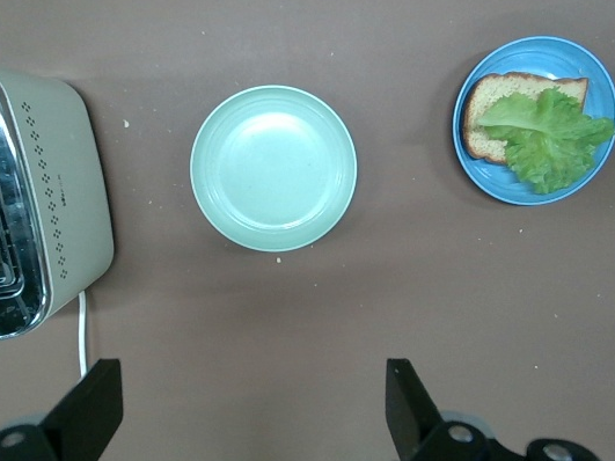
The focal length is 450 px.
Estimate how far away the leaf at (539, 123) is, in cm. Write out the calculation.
Real size ≈ 12.7 cm
Endpoints: (511, 95), (586, 170)
Apparent size = √((586 − 511)² + (170 − 95)²) = 106 px
Distance from the camera = focal length × real size ÷ apparent size = 450 × 12.7 ÷ 106 = 53.9 cm
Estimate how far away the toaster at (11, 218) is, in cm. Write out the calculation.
Real size ≈ 23.8 cm
Endpoints: (11, 71), (11, 336)
Apparent size = 336 − 71 = 265 px
Distance from the camera = focal length × real size ÷ apparent size = 450 × 23.8 ÷ 265 = 40.4 cm
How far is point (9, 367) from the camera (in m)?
0.595
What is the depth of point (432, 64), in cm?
54.2
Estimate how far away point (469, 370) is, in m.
0.603
